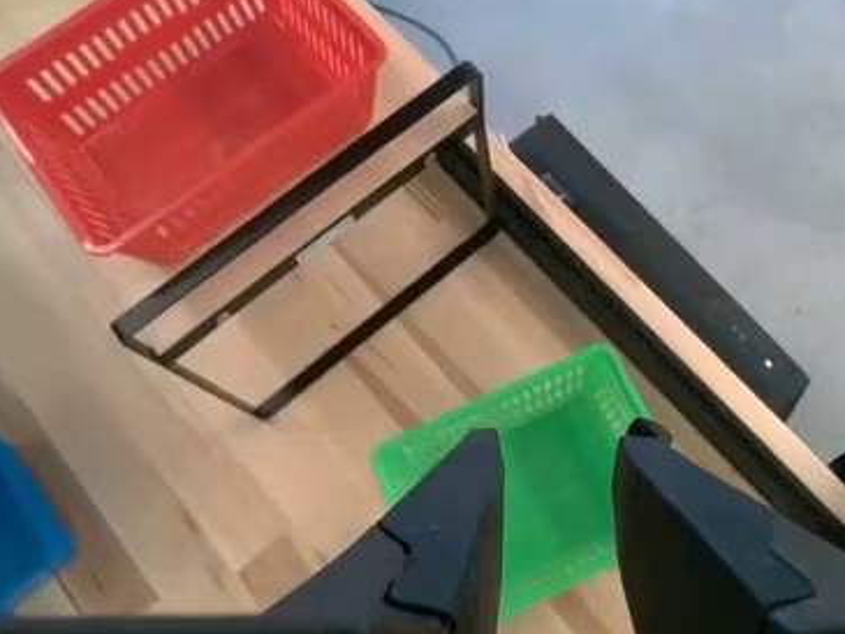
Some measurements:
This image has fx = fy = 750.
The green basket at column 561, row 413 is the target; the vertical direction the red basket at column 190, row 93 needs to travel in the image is down.
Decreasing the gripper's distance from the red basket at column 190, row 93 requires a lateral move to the left.
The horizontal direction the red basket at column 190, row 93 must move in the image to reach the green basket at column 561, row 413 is right.
